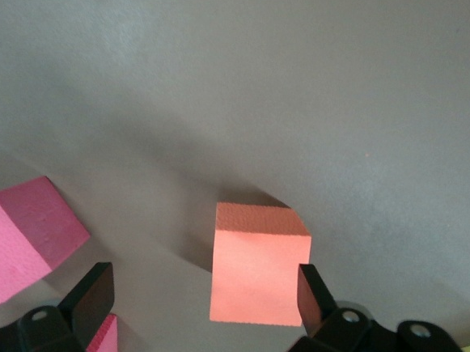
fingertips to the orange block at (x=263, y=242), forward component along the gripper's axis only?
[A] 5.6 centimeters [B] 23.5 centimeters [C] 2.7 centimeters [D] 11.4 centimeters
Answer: [C]
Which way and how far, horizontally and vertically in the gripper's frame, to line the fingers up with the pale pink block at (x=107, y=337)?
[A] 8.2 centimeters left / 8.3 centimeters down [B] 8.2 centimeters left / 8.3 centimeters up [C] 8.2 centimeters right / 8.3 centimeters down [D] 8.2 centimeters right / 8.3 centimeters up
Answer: [A]
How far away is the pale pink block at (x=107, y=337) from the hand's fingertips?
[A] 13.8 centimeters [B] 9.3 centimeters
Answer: [A]
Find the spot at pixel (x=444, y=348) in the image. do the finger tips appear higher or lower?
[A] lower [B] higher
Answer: [B]
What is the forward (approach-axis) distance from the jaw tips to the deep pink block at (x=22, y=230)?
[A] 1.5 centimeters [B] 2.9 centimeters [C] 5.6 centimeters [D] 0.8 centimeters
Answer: [B]
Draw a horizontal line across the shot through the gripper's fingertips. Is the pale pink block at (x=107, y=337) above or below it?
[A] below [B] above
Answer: [A]
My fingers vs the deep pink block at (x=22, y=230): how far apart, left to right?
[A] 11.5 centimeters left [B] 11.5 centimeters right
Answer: [A]
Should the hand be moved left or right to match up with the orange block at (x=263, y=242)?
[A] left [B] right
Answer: [B]
